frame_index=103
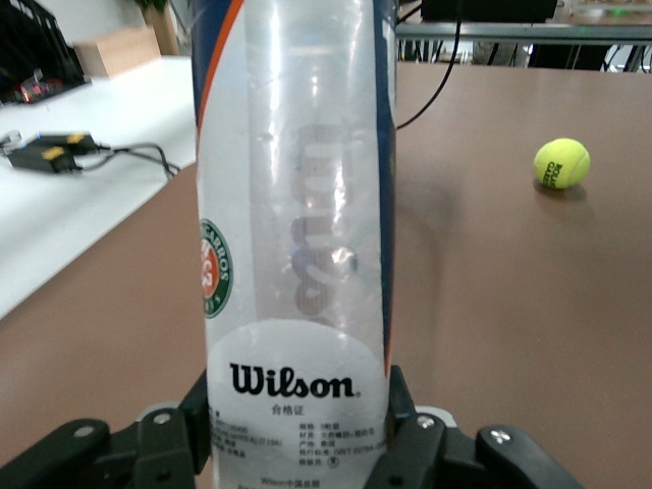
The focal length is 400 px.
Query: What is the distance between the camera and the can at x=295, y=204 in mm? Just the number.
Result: 102
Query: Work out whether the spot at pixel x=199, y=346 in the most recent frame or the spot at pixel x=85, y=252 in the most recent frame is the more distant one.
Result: spot at pixel x=85, y=252 in the most recent frame
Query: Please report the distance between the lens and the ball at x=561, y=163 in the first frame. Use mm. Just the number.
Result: 524
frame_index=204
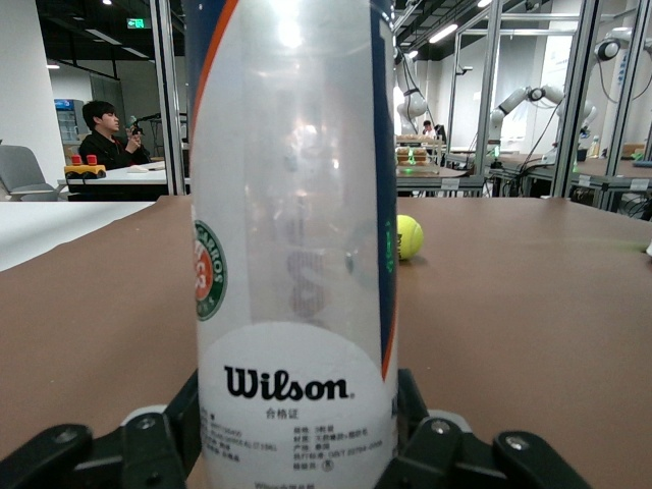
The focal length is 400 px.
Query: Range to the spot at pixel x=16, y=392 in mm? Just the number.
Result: 288
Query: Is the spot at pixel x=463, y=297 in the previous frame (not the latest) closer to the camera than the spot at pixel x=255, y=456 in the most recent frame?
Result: No.
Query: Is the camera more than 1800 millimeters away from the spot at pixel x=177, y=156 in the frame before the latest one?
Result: No.
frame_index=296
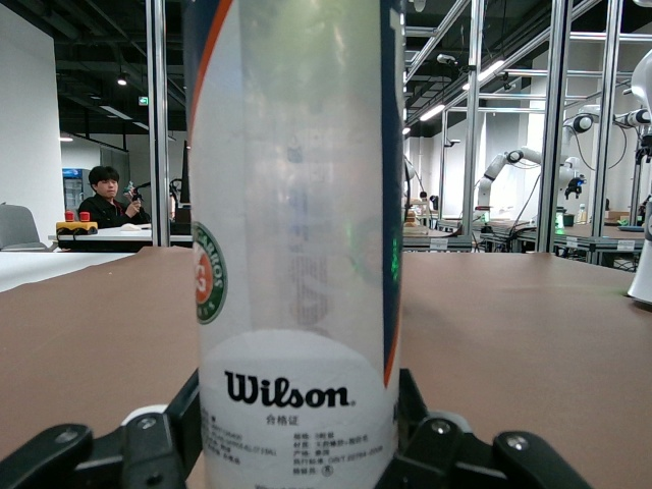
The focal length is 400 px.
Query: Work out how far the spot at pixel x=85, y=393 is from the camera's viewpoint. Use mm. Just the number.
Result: 286
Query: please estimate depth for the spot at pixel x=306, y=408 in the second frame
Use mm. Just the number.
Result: 108
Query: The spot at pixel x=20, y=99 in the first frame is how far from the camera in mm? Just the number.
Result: 972
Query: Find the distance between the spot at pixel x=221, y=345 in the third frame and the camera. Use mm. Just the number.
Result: 106
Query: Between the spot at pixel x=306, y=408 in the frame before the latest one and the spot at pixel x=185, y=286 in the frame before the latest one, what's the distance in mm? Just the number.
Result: 426
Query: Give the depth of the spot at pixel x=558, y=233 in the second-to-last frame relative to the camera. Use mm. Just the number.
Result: 773
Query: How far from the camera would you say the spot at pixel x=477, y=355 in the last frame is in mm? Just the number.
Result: 377
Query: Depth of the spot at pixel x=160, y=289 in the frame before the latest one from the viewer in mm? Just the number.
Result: 485
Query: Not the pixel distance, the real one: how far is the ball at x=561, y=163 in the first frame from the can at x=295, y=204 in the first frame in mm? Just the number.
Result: 539
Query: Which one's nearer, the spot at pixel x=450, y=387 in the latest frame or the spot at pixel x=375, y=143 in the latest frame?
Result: spot at pixel x=375, y=143 in the latest frame
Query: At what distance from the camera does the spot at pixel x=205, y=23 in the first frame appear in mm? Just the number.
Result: 103
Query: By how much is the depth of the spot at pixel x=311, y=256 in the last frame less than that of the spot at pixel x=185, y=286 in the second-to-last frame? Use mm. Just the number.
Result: 398
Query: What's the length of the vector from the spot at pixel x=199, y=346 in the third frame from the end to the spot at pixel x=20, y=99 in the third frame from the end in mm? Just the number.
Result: 994
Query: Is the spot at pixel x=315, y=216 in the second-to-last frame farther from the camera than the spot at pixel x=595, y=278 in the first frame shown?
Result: No.
